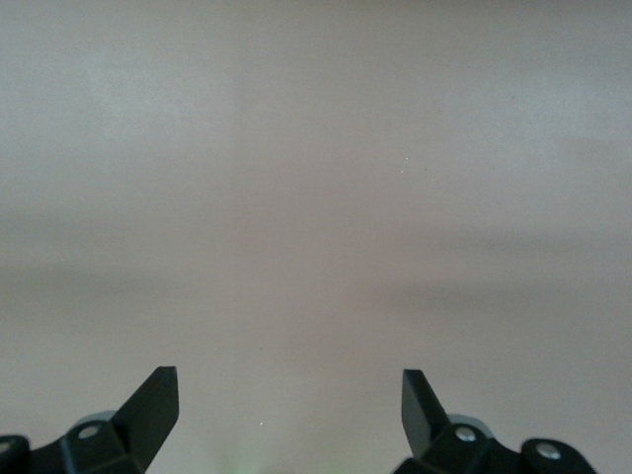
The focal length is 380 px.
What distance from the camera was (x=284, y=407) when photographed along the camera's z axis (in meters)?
0.633

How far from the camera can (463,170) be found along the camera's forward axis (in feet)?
1.777

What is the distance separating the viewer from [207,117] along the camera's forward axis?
0.532 meters

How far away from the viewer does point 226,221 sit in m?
0.565

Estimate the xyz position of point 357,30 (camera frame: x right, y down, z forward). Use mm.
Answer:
(52, -276, 503)

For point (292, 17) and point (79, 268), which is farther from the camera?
point (79, 268)

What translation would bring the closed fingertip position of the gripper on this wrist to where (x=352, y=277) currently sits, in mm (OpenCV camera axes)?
(61, 0, 416)

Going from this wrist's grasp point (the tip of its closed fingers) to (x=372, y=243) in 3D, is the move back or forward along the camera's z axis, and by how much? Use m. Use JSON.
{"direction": "forward", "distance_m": 0.404}

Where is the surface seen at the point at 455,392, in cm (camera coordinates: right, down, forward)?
(22.3, 25.1, 61.9)

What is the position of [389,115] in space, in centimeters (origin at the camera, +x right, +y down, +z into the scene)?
(9.8, -17.1, 52.7)

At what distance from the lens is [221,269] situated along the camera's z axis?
58.1 centimetres

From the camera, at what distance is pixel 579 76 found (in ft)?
1.676

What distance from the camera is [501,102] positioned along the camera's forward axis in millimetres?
520

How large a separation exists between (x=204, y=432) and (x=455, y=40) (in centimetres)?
71.8

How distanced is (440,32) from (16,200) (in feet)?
2.135

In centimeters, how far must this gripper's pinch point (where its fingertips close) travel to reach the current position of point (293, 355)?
46.5

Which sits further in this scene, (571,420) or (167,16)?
(571,420)

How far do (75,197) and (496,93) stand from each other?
0.618 meters

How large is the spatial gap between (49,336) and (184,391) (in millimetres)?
233

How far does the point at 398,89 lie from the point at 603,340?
0.502m

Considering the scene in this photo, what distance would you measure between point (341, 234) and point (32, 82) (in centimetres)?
48.0

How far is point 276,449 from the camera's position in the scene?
0.653 m

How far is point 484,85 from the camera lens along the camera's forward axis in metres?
0.516

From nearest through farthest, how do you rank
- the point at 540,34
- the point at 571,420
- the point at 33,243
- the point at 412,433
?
1. the point at 412,433
2. the point at 540,34
3. the point at 33,243
4. the point at 571,420

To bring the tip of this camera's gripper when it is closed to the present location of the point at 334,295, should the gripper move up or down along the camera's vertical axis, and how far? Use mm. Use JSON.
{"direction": "down", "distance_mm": 28}

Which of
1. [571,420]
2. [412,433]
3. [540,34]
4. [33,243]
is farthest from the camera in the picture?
[571,420]

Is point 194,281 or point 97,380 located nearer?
point 194,281
